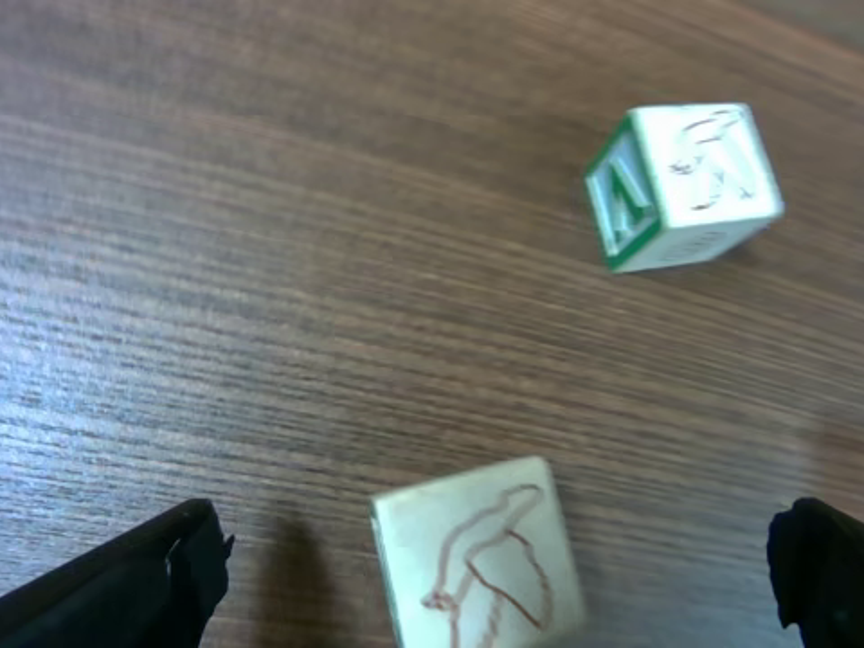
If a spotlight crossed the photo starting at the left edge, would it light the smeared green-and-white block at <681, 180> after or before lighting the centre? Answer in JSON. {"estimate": "after"}
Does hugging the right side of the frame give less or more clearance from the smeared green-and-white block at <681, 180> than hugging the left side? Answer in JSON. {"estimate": "less"}
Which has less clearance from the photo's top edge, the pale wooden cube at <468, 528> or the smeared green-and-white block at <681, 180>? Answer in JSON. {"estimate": "the smeared green-and-white block"}
